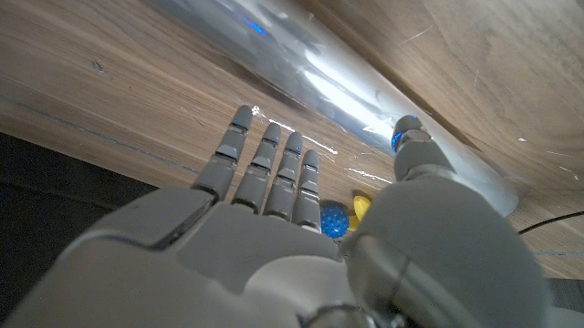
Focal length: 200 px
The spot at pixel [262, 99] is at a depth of 220 mm.
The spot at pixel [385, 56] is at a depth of 154 mm.
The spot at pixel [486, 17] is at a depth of 124 mm.
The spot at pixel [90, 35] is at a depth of 197 mm.
